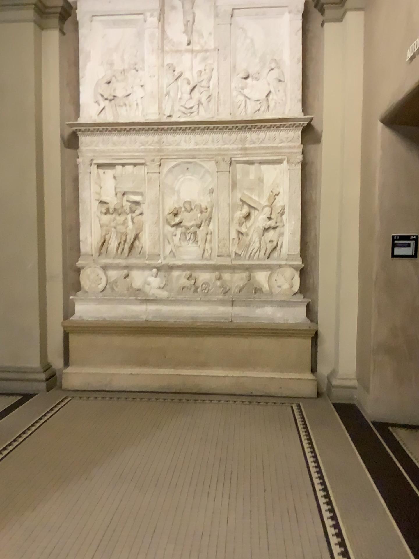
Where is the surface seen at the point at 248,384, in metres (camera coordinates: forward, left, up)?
(4.89, -0.40, -1.12)

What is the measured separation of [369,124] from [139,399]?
3.49 metres

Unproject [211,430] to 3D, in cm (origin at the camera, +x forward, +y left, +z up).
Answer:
(400, -1, -131)

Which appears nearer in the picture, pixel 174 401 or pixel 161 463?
pixel 161 463

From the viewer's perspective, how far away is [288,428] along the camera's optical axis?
13.2ft

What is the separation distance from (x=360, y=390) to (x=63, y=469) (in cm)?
292

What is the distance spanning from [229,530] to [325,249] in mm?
3170

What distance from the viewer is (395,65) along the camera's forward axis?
139 inches

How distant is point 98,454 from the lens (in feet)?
11.5

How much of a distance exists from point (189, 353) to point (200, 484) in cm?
201

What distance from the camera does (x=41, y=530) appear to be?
101 inches

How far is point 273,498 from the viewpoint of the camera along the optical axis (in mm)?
2902

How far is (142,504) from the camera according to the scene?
2830 millimetres

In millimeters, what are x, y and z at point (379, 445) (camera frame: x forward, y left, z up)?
(3676, -1340, -1326)

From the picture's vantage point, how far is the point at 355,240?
4676mm

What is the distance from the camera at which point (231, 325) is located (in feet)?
16.3

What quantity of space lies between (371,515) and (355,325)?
2.28 metres

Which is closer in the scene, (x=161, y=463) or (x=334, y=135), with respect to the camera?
(x=161, y=463)

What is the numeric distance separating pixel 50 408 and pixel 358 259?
3321 mm

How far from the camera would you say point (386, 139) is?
4102 mm
